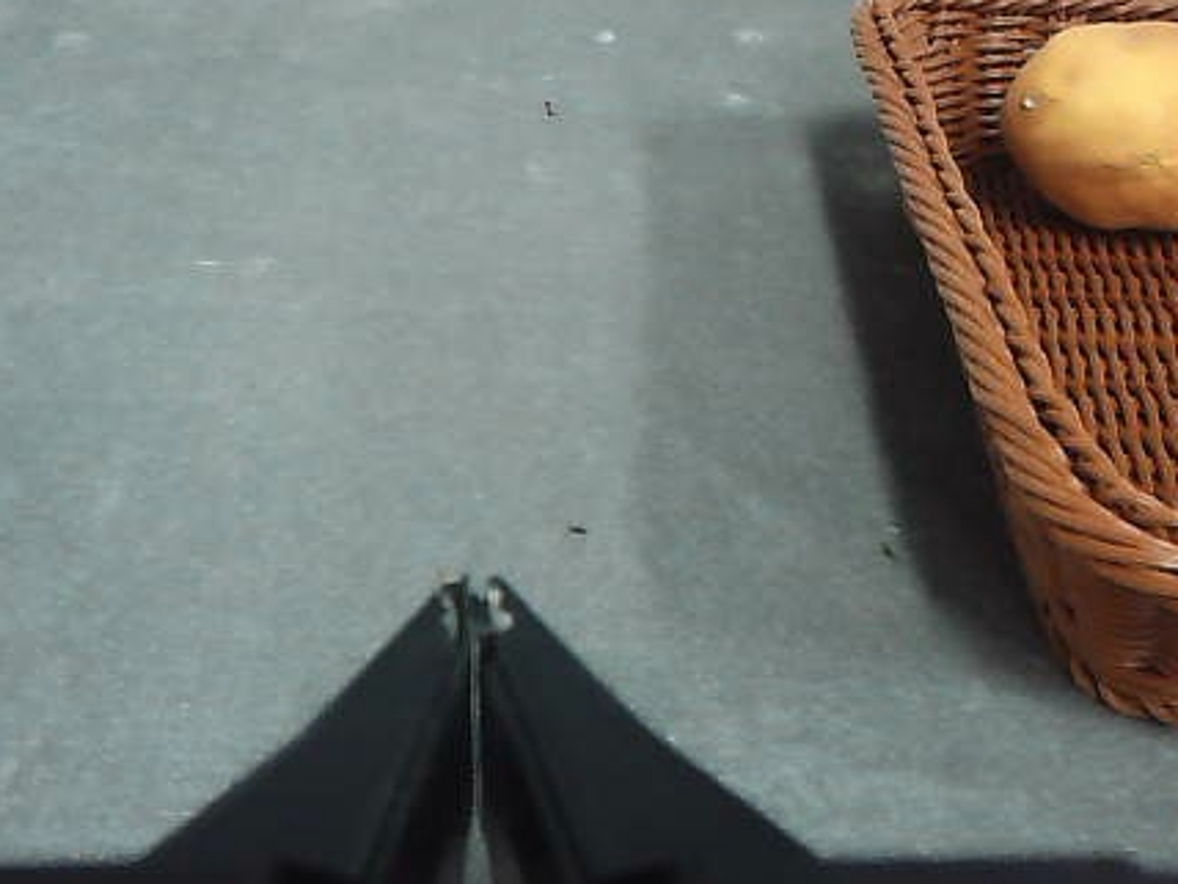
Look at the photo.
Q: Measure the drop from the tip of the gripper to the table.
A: 104 millimetres
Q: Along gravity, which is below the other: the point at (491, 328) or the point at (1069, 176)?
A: the point at (491, 328)
